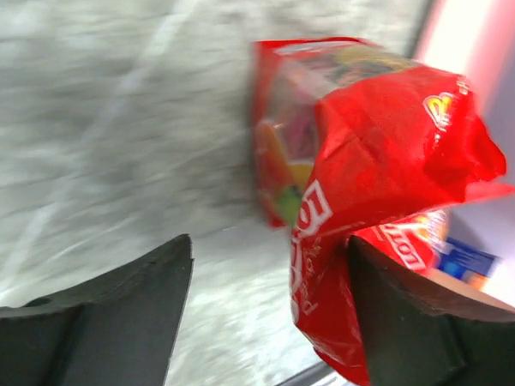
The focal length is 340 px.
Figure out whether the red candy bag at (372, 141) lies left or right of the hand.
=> right
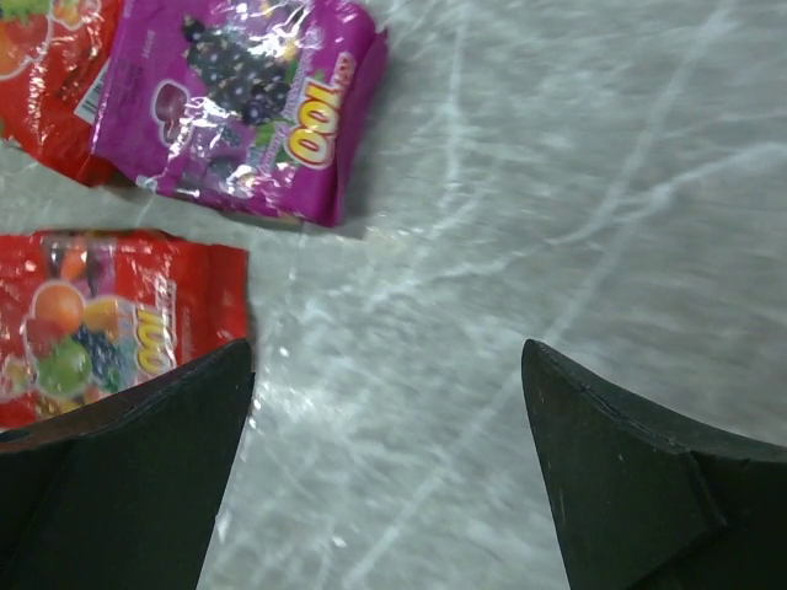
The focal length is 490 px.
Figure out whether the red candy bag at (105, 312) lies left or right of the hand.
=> left
